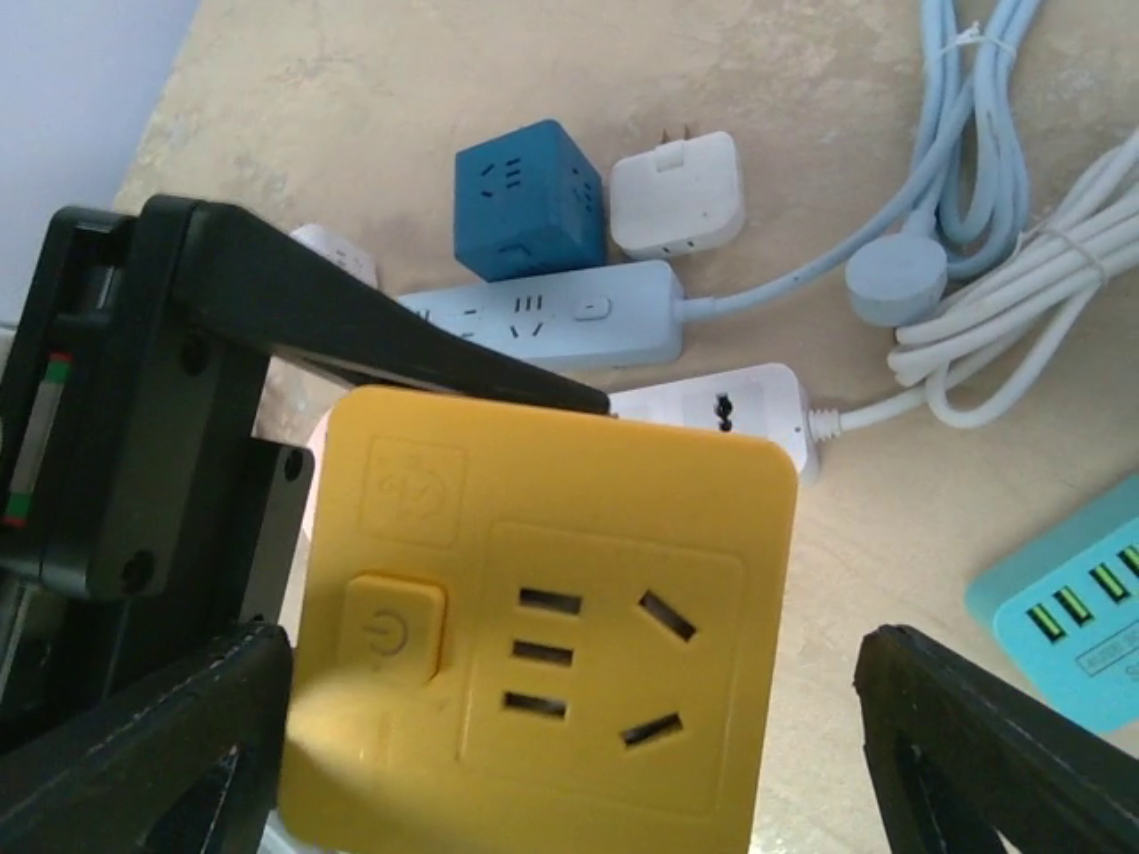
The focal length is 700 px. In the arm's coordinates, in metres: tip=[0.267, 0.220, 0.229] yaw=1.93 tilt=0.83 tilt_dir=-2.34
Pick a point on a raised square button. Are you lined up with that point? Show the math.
Raised square button: pixel (395, 627)
Where the gripper would land, going straight down: (574, 665)
Gap right in the picture ≈ -0.014 m
Gap up in the picture ≈ 0.005 m
Picture right, in the arm's axes = (cos(yaw), sin(yaw)) = (cos(1.93), sin(1.93)) = (-0.352, 0.936)
Picture up, in the arm's axes = (-sin(yaw), cos(yaw)) = (-0.936, -0.352)
Move = gap right × picture right + gap up × picture up = -0.014 × (-0.352, 0.936) + 0.005 × (-0.936, -0.352) = (0.000, -0.015) m
New position = tip + move = (0.267, 0.220) + (0.000, -0.015) = (0.267, 0.205) m
Length of the move = √(0.000² + (-0.015)²) = 0.015 m
Lined up (within 0.02 m)? 0.015 < 0.02, so yes
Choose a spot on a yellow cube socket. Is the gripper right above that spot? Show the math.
Yellow cube socket: pixel (588, 589)
Where the gripper would land, going straight down: (574, 665)
Gap right in the picture ≈ 0.009 m
Gap up in the picture ≈ 0.009 m
Picture right, in the arm's axes = (cos(yaw), sin(yaw)) = (cos(1.93), sin(1.93)) = (-0.352, 0.936)
Picture up, in the arm's axes = (-sin(yaw), cos(yaw)) = (-0.936, -0.352)
Move = gap right × picture right + gap up × picture up = 0.009 × (-0.352, 0.936) + 0.009 × (-0.936, -0.352) = (-0.012, 0.005) m
New position = tip + move = (0.267, 0.220) + (-0.012, 0.005) = (0.255, 0.225) m
Length of the move = √((-0.012)² + 0.005²) = 0.013 m
Lined up (within 0.02 m)? 0.013 < 0.02, so yes
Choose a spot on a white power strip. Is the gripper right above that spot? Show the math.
White power strip: pixel (721, 401)
Where the gripper would land, going straight down: (574, 665)
Gap right in the picture ≈ -0.021 m (as if seen from straight overhead; perspective puts the point's pixel right of the landing spot)
Gap up in the picture ≈ 0.095 m
Picture right, in the arm's axes = (cos(yaw), sin(yaw)) = (cos(1.93), sin(1.93)) = (-0.352, 0.936)
Picture up, in the arm's axes = (-sin(yaw), cos(yaw)) = (-0.936, -0.352)
Move = gap right × picture right + gap up × picture up = -0.021 × (-0.352, 0.936) + 0.095 × (-0.936, -0.352) = (-0.082, -0.053) m
New position = tip + move = (0.267, 0.220) + (-0.082, -0.053) = (0.185, 0.167) m
Length of the move = √((-0.082)² + (-0.053)²) = 0.098 m
Lined up (within 0.02 m)? 0.098 ≥ 0.02, so no
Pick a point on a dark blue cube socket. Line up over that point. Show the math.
Dark blue cube socket: pixel (518, 198)
Where the gripper would land, going straight down: (574, 665)
Gap right in the picture ≈ -0.104 m
Gap up in the picture ≈ 0.196 m
Picture right, in the arm's axes = (cos(yaw), sin(yaw)) = (cos(1.93), sin(1.93)) = (-0.352, 0.936)
Picture up, in the arm's axes = (-sin(yaw), cos(yaw)) = (-0.936, -0.352)
Move = gap right × picture right + gap up × picture up = -0.104 × (-0.352, 0.936) + 0.196 × (-0.936, -0.352) = (-0.147, -0.166) m
New position = tip + move = (0.267, 0.220) + (-0.147, -0.166) = (0.120, 0.054) m
Length of the move = √((-0.147)² + (-0.166)²) = 0.222 m
Already lined up (within 0.02 m)? 0.222 ≥ 0.02, so no
